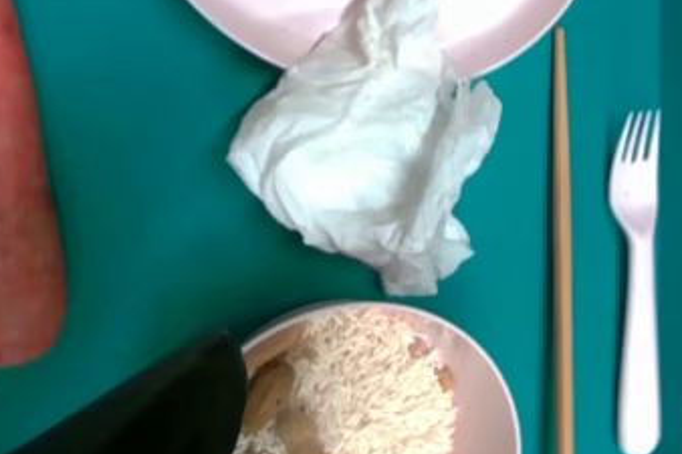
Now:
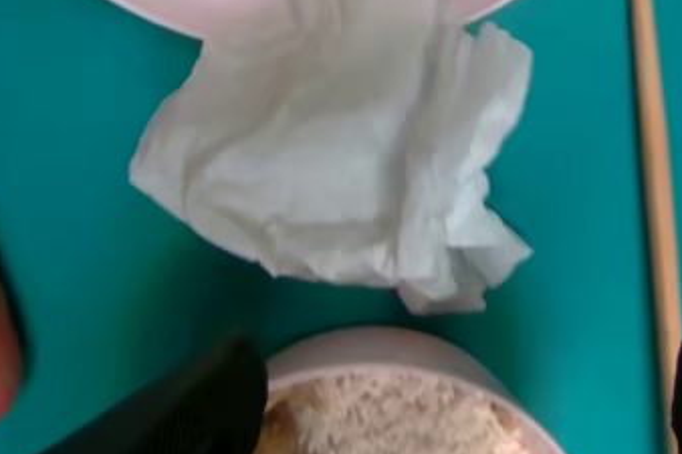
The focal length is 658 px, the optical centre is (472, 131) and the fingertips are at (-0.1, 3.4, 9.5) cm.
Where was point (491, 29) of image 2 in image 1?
[483, 85]
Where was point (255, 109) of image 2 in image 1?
[328, 116]
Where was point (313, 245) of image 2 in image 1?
[339, 223]
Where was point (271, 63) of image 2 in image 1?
[342, 86]
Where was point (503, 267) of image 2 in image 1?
[453, 263]
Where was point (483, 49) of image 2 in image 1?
[477, 97]
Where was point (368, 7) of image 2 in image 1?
[405, 60]
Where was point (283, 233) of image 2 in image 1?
[320, 212]
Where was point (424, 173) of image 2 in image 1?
[440, 172]
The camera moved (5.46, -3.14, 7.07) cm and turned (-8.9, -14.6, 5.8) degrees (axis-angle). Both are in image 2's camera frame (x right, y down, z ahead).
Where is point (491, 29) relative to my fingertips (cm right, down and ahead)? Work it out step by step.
In image 1: (483, 85)
Lens distortion: small
Without the rotation = (483, 85) rotated by (8.9, 14.6, -5.8) degrees = (647, -34)
Disparity in x = 647 - 491 = 156 px
Pixels from centre = 647 - 472 = 175 px
Depth = (focal length × move right - pixels from centre × move ahead) / disparity = (658 × 5.46 - 175 × 7.07) / 156 = (3592.68 - 1237.25) / 156 = 2355.43 / 156 = 15.1 cm
Right of the camera = (x - centre x) × depth / focal length = (491 - 472) × 15.1 / 658 = 0.4 cm
Down from the camera = (y - centre y) × depth / focal length = (29 - 131) × 15.1 / 658 = -2.3 cm
Offset = (right, down, depth) - fingertips = (0.4, -2.3, 15.1) - (-0.1, 3.4, 9.5) = (0.5, -5.7, 5.6) cm
Between the fingers? no
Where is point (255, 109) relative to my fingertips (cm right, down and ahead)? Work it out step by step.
In image 1: (328, 116)
Lens distortion: small
Without the rotation = (328, 116) rotated by (8.9, 14.6, -5.8) degrees = (491, 20)
Disparity in x = 491 - 255 = 236 px
Pixels from centre = 491 - 472 = 19 px
Depth = (focal length × move right - pixels from centre × move ahead) / disparity = (658 × 5.46 - 19 × 7.07) / 236 = (3592.68 - 134.33) / 236 = 3458.35 / 236 = 14.7 cm
Right of the camera = (x - centre x) × depth / focal length = (255 - 472) × 14.7 / 658 = -4.8 cm
Down from the camera = (y - centre y) × depth / focal length = (109 - 131) × 14.7 / 658 = -0.5 cm
Offset = (right, down, depth) - fingertips = (-4.8, -0.5, 14.7) - (-0.1, 3.4, 9.5) = (-4.7, -3.9, 5.2) cm
Between the fingers? no
